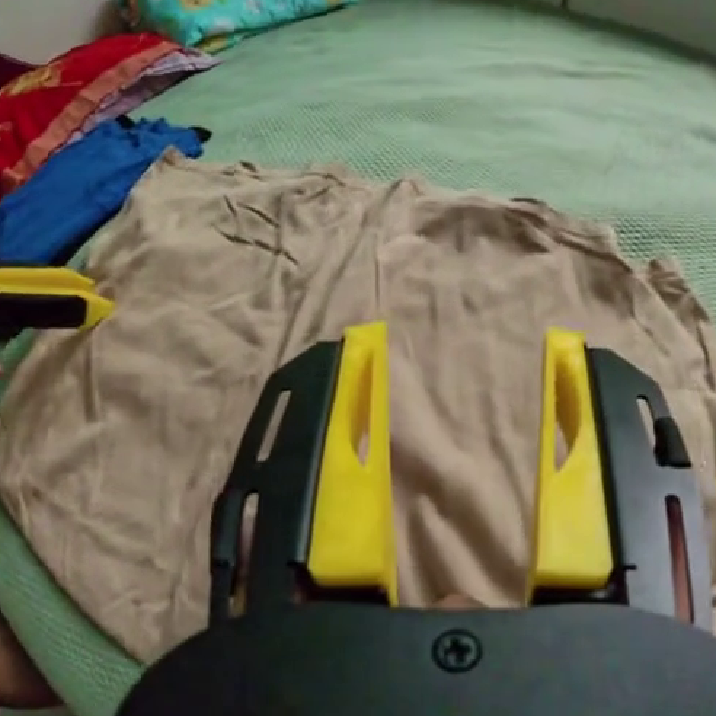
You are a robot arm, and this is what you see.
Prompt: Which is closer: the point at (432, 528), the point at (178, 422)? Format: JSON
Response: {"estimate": "point at (432, 528)"}

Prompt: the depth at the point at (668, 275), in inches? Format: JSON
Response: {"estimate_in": 8.7}

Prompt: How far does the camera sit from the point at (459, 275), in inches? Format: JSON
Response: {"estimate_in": 9.8}

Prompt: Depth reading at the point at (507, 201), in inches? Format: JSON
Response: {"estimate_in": 10.7}

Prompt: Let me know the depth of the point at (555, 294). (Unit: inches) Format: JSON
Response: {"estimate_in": 9.0}

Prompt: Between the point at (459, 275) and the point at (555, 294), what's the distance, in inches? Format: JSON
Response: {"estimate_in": 2.5}

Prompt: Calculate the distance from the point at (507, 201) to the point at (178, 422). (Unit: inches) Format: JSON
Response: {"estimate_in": 10.5}

